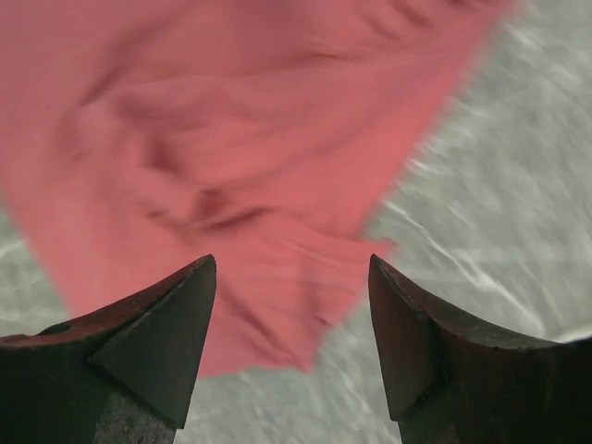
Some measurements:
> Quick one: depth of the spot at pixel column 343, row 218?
32.2 centimeters
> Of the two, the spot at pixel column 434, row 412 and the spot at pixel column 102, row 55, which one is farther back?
the spot at pixel column 102, row 55
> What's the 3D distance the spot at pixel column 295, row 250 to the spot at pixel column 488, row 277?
18.6 centimeters
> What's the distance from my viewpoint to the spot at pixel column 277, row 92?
30.3 centimeters
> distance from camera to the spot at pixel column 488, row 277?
34.4 centimeters
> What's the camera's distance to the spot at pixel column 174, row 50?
29.1 centimeters
